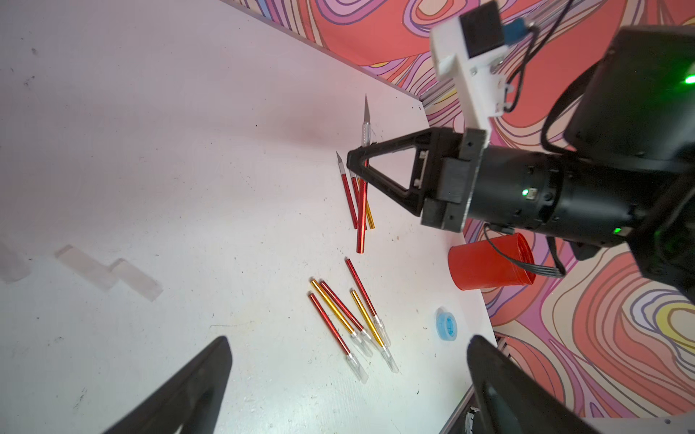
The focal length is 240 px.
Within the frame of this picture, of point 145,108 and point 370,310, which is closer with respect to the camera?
point 145,108

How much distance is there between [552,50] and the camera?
0.592m

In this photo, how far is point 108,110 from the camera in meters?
0.238

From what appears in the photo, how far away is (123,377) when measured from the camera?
0.195 m

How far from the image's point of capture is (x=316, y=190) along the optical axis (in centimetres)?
38.4

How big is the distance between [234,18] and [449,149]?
39.5 cm

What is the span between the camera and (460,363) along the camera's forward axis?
1.678ft

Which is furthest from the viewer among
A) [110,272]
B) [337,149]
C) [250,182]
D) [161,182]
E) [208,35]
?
[337,149]

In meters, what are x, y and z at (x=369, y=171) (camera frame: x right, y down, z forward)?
(0.020, -0.036, 0.226)

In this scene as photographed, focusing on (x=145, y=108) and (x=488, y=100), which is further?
(x=145, y=108)

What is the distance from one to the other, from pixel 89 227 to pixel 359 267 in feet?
1.031

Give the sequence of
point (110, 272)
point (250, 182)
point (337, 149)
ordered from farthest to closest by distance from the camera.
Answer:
1. point (337, 149)
2. point (250, 182)
3. point (110, 272)

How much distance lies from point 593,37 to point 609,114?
2.092 feet

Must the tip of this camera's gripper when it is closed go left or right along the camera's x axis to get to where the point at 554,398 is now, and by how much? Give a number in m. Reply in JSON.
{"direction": "right", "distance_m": 0.055}

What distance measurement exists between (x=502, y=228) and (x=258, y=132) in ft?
1.037

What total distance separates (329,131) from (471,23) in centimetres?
29.8

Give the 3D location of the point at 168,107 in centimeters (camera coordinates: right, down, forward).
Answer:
(-20.4, -11.2, 27.5)

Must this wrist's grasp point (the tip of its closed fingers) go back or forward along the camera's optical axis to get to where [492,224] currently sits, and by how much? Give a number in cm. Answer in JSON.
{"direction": "forward", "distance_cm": 10.5}

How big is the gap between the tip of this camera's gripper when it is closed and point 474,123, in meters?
0.164

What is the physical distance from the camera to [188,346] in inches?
8.96

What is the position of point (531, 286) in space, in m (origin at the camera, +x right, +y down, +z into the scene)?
(0.480, 0.179, 0.636)

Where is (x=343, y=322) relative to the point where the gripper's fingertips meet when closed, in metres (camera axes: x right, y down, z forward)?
(-0.007, 0.093, 0.248)

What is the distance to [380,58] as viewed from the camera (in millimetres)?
614

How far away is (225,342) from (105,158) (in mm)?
243

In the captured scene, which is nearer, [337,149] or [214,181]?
[214,181]

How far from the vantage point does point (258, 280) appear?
0.942 feet

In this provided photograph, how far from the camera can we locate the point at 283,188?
0.346 metres
